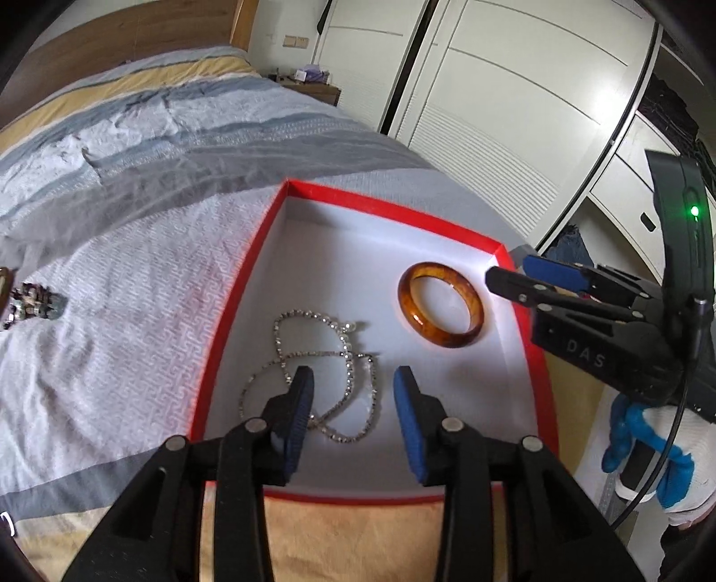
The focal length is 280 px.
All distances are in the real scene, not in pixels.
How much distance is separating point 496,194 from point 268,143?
2.909 feet

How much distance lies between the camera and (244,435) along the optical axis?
0.240ft

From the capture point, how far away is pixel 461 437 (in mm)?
69

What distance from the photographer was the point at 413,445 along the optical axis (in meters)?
0.076

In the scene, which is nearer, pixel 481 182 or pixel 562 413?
pixel 562 413

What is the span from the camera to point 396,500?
9.5cm

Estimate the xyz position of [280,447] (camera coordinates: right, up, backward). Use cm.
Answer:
(-2.2, -4.4, -7.2)

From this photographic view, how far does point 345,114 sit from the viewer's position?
0.519 meters

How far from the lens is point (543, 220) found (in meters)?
0.776

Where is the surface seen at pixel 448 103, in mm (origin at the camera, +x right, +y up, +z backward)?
(387, 812, -863)

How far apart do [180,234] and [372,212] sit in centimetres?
15.8

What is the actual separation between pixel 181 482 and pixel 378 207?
0.215m

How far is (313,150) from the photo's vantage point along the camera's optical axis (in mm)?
333

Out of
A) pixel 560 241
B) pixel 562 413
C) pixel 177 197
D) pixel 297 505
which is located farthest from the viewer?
pixel 560 241

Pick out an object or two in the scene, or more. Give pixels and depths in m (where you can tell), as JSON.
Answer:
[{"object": "amber bangle", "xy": [447, 342]}, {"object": "silver necklace", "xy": [308, 315]}, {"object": "beaded bracelet", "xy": [34, 304]}, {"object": "red box", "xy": [232, 304], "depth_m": 0.132}]

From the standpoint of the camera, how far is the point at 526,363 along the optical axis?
0.175m

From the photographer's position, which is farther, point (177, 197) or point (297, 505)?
point (177, 197)

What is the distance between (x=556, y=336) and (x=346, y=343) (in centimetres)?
12.0
